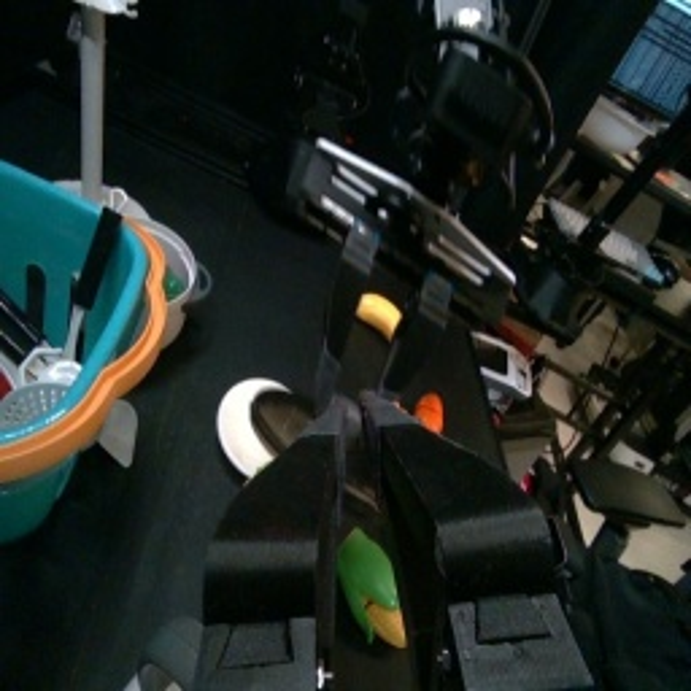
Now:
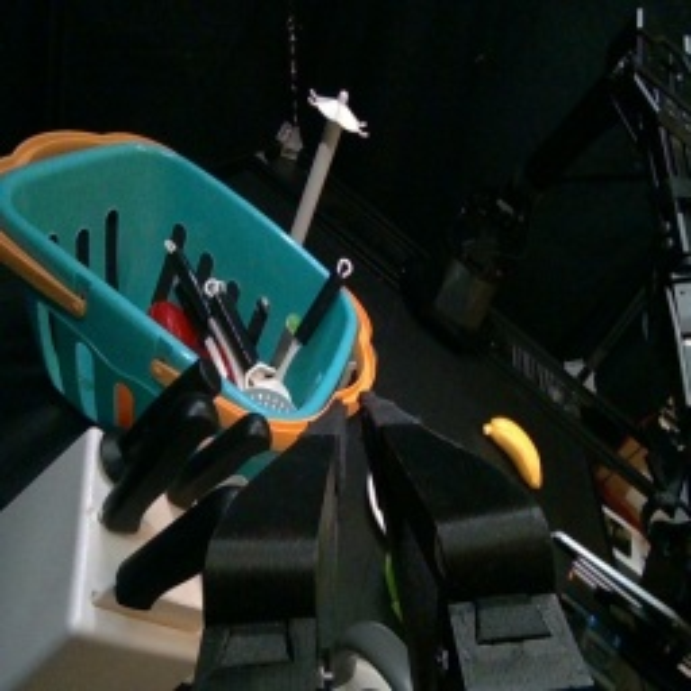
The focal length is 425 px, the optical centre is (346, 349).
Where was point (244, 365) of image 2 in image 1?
[15, 358]
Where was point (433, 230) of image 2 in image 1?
[279, 108]
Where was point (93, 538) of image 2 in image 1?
out of view
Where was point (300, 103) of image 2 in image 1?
out of view
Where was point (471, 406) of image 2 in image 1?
[335, 291]
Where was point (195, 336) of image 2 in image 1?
out of view
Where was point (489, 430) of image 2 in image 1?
[356, 310]
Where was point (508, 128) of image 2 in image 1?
out of view
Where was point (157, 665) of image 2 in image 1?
out of view
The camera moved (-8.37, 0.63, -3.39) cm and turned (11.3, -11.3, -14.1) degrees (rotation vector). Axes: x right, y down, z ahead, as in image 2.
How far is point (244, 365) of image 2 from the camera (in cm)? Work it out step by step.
Same point in image 1: (15, 358)
Lens distortion: small
With the camera's turn undone = (15, 358) rotated by (-11.3, 11.3, 14.1) degrees = (128, 373)
Shift in x = 128 - 244 = -116 px
Pixels from centre = 128 - 346 = -218 px
Depth = (focal length × move right - pixels from centre × move ahead) / shift = (425 × (-8.37) - (-218) × (-3.39)) / (-116) = (-3557.25 - 739.02) / (-116) = -4296.27 / (-116) = 37.0 cm
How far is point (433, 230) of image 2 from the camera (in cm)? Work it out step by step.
Same point in image 1: (279, 108)
Lens distortion: small, but non-square pixels can throw off triangulation
Estimated depth ≈ 94.6 cm
